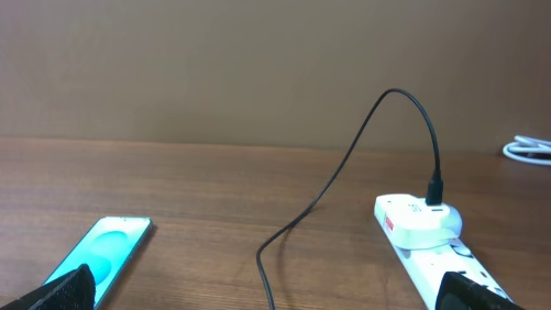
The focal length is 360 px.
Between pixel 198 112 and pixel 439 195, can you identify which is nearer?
pixel 439 195

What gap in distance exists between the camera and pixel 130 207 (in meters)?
0.469

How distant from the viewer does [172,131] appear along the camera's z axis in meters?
0.666

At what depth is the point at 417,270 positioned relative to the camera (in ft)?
1.112

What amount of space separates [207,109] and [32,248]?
34.8 cm

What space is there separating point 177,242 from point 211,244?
1.58 inches

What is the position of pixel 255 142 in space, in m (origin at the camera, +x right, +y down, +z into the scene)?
(-0.037, -0.023, 0.660)

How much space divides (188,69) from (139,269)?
36.6 cm

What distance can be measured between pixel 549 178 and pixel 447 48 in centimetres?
24.8

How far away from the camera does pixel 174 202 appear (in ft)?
1.576

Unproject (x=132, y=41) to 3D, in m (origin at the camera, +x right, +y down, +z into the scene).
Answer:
(-0.244, -0.194, 0.602)

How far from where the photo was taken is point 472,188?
0.514 metres

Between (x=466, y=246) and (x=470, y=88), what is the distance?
29.9 cm

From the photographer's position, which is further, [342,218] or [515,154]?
[515,154]

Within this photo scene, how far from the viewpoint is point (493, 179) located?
53.8 cm

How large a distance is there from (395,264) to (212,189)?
26.4 cm

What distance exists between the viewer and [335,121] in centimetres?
62.8

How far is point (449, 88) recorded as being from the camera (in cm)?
58.6

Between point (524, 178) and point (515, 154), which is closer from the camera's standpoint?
point (524, 178)

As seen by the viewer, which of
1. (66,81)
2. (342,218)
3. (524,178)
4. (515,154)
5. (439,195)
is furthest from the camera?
(66,81)

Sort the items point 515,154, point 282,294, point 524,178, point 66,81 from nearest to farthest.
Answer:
point 282,294
point 524,178
point 515,154
point 66,81

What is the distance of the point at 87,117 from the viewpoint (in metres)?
0.671

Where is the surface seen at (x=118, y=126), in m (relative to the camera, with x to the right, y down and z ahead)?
(-0.301, -0.054, 0.674)
